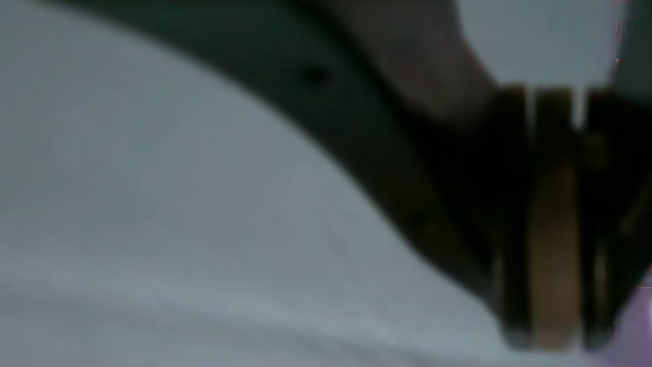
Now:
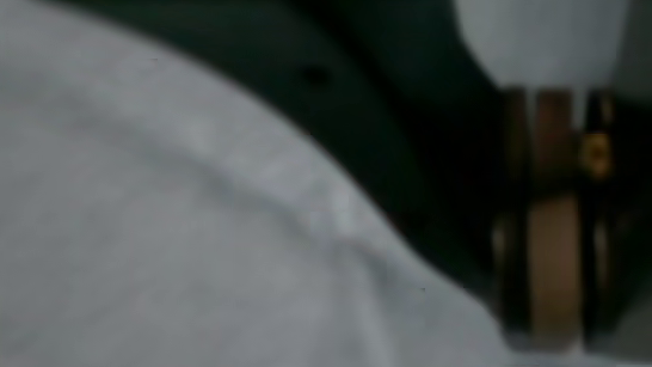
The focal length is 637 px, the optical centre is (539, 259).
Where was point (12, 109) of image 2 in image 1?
[152, 344]
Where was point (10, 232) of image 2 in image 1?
out of view
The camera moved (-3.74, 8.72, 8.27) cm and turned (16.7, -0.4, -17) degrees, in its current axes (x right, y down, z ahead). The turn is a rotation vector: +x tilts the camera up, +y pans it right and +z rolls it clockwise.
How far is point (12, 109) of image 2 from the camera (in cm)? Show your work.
In image 1: (152, 344)
Lens distortion: too large to triangulate
Depth ~ 14.1 cm
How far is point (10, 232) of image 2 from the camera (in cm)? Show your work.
In image 1: out of view, so can't triangulate
Depth ~ 13.6 cm
